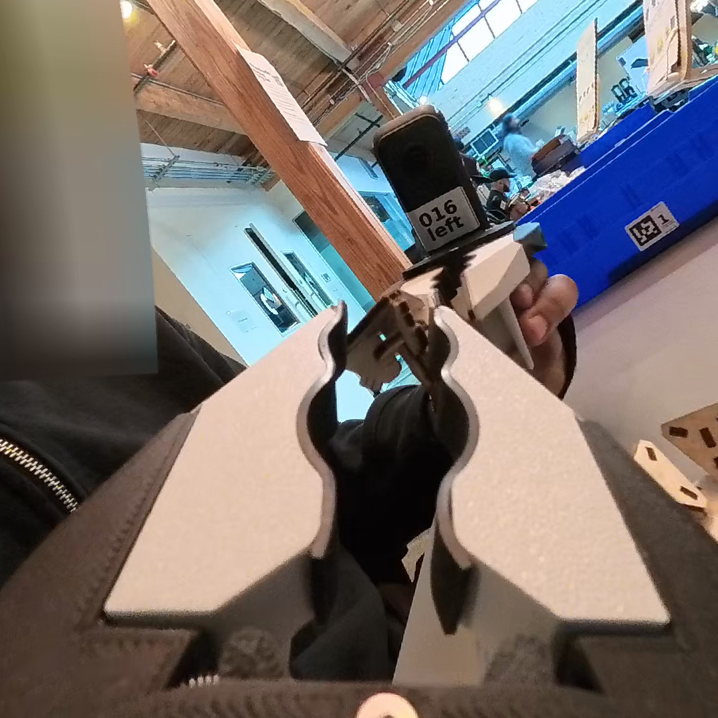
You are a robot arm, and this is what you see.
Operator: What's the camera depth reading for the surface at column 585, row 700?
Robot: The depth is 5.1 cm.
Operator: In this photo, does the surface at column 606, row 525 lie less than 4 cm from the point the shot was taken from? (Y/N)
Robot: N
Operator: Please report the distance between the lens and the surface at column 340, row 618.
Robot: 28.9 cm.
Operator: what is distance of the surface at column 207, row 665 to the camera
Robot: The surface at column 207, row 665 sits about 6.5 cm away.
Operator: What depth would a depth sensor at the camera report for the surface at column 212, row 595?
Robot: That's 6.7 cm.
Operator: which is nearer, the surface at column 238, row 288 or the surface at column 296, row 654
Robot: It looks like the surface at column 296, row 654 is nearer.
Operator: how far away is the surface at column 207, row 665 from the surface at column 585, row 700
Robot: 4.2 cm
